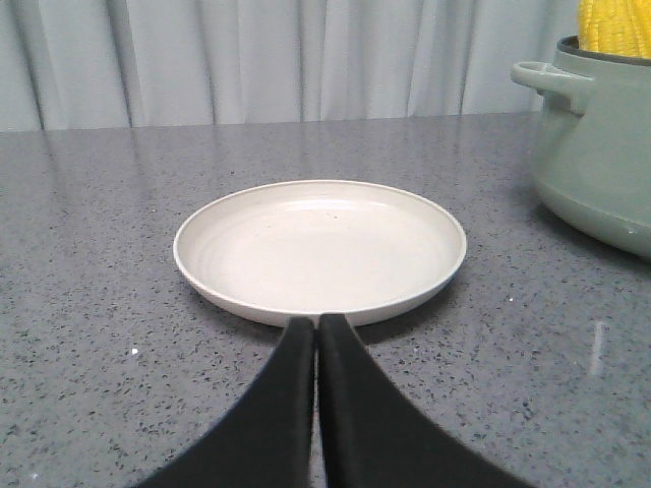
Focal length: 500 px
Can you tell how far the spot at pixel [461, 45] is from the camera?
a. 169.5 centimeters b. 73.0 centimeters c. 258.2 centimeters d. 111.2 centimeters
b

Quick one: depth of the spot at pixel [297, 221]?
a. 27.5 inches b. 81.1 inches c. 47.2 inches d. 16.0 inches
d

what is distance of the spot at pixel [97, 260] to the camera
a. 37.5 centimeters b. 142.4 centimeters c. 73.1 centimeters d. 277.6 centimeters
a

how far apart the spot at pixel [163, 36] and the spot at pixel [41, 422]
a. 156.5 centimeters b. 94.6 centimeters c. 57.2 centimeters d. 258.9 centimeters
c

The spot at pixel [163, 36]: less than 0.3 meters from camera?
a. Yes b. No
b

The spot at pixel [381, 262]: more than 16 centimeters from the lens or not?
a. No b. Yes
b

